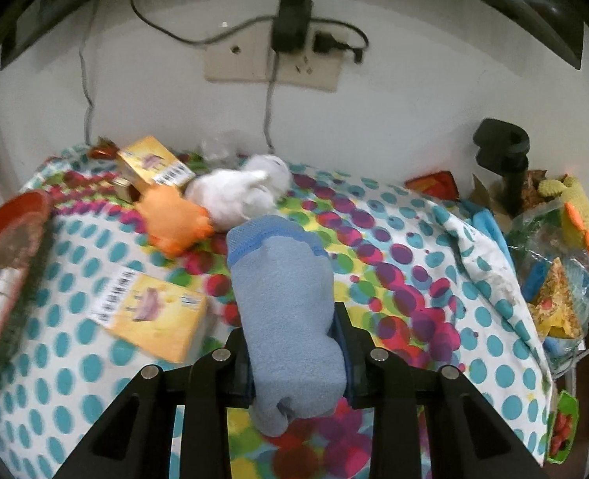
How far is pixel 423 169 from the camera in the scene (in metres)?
0.31

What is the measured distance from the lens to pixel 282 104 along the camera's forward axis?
265 mm

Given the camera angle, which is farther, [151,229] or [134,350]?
[151,229]

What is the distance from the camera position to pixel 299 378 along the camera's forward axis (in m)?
0.07

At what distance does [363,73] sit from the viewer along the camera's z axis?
8.67 inches

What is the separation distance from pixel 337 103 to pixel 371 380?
28.2cm

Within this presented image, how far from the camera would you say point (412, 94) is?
0.763 ft

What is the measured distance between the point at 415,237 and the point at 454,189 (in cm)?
13.5

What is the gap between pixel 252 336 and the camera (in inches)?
3.40

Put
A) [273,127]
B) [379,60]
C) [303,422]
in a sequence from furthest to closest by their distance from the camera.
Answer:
[273,127] > [379,60] > [303,422]

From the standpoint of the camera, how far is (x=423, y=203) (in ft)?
1.08

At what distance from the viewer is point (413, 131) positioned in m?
0.27

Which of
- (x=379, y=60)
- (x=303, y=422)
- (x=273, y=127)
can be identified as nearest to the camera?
(x=303, y=422)

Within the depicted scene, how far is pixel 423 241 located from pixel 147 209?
32.9cm

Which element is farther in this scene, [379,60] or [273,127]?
[273,127]

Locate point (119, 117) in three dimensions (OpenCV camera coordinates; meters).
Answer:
(-0.325, -0.227, 0.309)

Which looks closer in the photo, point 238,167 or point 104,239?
point 104,239

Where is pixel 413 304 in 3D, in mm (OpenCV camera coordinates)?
(118, 64, 209)

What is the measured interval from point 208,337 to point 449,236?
12.39 inches

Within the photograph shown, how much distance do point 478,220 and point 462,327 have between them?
0.17 m

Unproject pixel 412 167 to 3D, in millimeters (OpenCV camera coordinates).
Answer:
(175, -109, 313)

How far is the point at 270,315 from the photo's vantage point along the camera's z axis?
0.298 ft

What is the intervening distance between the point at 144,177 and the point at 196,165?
97mm
